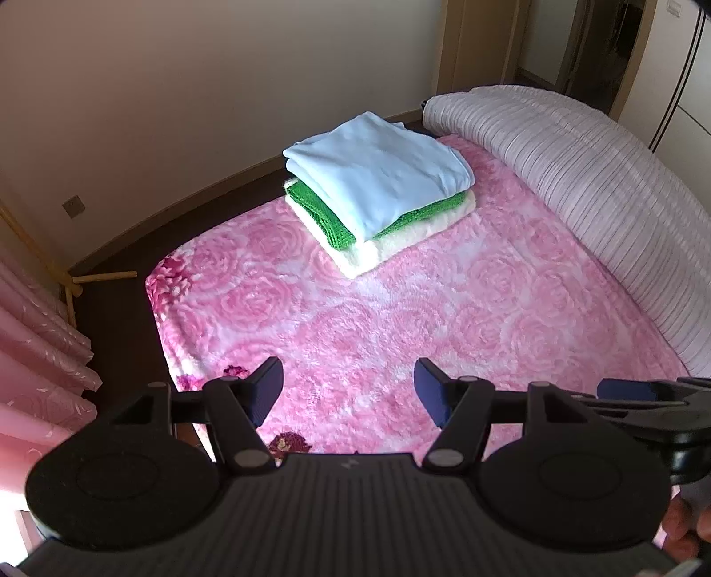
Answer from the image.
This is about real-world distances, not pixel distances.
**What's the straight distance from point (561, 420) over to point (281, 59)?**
149.1 centimeters

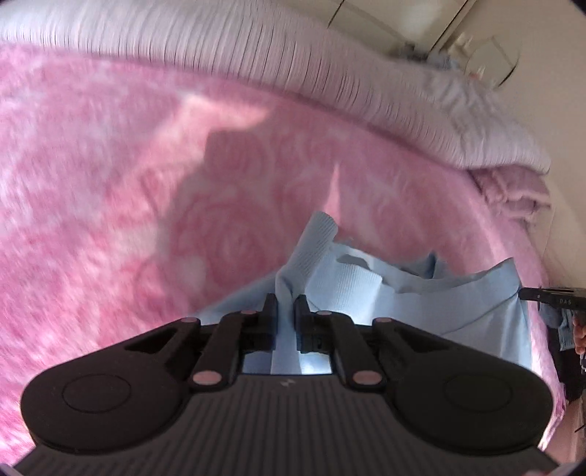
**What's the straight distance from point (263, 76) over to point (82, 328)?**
48.4 centimeters

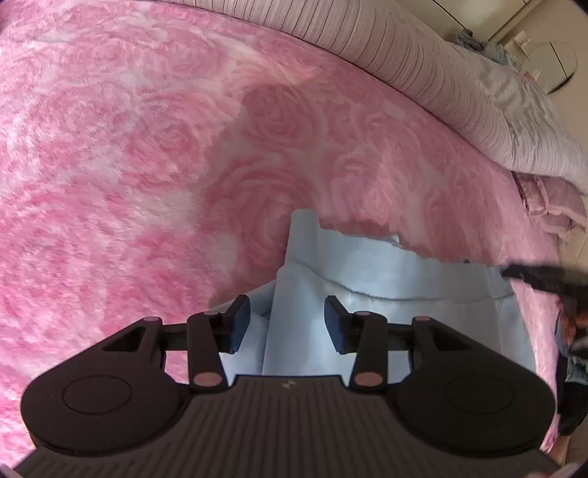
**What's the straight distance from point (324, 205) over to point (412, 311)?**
13.6 centimeters

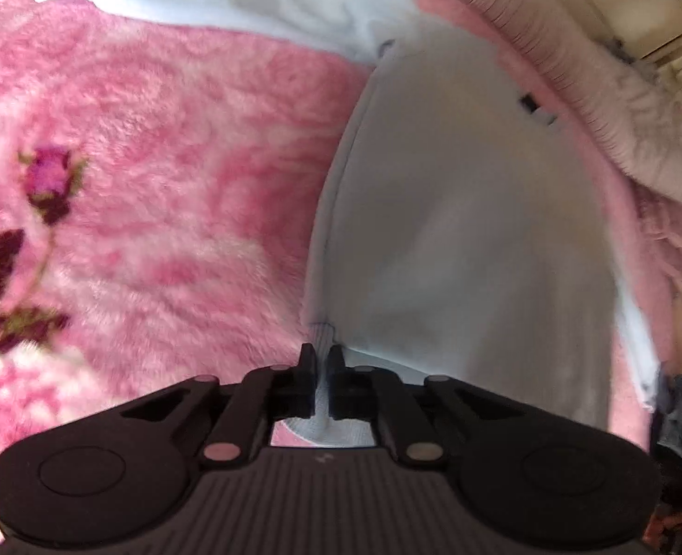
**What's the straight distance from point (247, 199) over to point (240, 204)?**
0.5 centimeters

